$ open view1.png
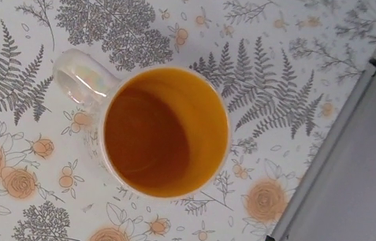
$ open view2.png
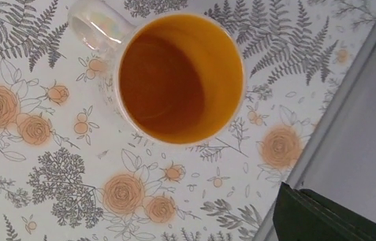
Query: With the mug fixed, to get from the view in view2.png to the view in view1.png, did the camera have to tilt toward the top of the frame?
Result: yes
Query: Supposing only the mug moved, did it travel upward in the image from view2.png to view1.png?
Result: no
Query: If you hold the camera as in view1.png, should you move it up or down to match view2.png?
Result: down
